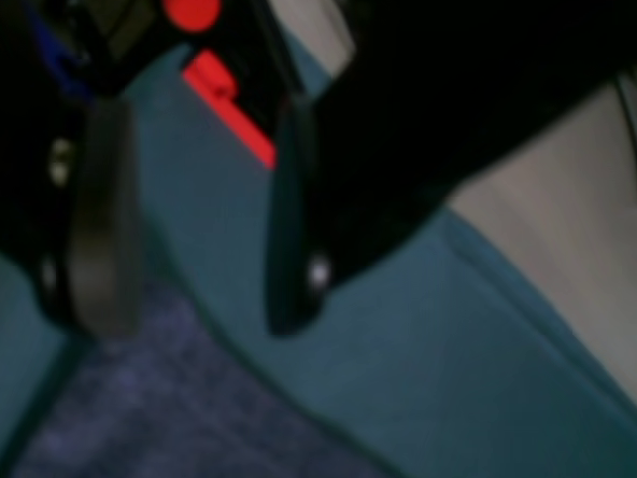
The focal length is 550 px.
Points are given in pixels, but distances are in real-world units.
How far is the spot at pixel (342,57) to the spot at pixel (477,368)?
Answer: 7.4 inches
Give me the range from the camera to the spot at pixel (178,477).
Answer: 6.3 inches
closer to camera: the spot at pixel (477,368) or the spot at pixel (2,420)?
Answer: the spot at pixel (2,420)
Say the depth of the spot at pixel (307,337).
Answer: 9.1 inches
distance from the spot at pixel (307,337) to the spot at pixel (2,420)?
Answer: 4.9 inches
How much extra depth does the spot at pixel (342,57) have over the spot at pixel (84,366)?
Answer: 7.9 inches
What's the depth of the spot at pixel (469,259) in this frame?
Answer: 13.7 inches
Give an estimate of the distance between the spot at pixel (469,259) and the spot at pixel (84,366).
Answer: 10.0 inches
